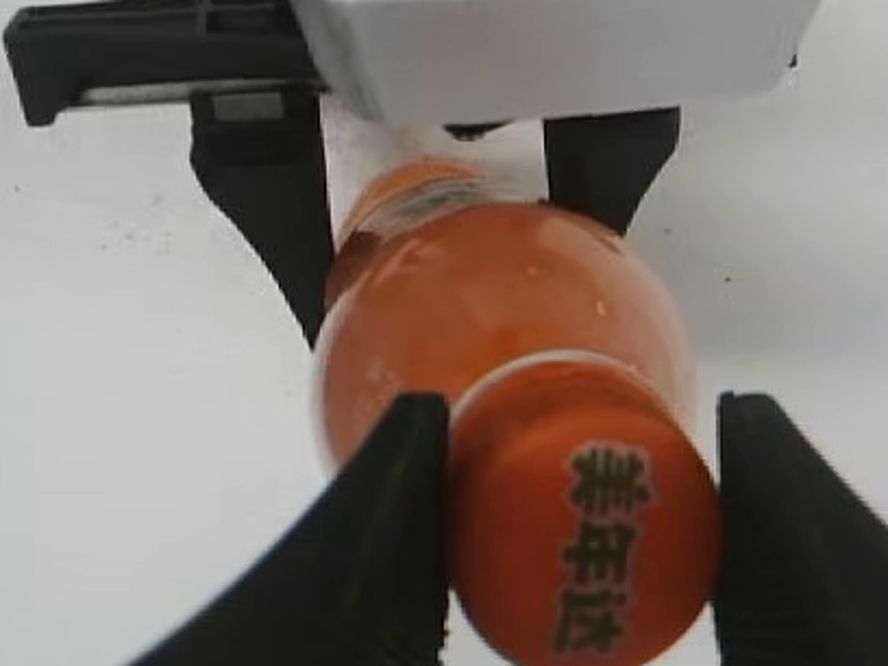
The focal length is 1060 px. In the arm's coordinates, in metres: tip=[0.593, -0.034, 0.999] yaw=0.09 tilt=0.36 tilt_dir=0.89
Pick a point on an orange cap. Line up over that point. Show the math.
Orange cap: pixel (588, 543)
Where the gripper would land: (586, 482)
Offset right in the image ~ -0.005 m
Offset up in the image ~ 0.000 m
Image right, in the arm's axes = (cos(yaw), sin(yaw)) = (cos(0.09), sin(0.09)) = (0.996, 0.090)
Image up, in the arm's axes = (-sin(yaw), cos(yaw)) = (-0.090, 0.996)
Move = offset right * image right + offset up * image up = -0.005 * (0.996, 0.090) + 0.000 * (-0.090, 0.996) = (-0.005, 0.000) m
New position = tip + move = (0.593, -0.034) + (-0.005, 0.000) = (0.588, -0.034) m
Length of the move = sqrt((-0.005)**2 + 0.000**2) = 0.005 m
Already lined up (within 0.02 m)? 0.005 < 0.02, so yes
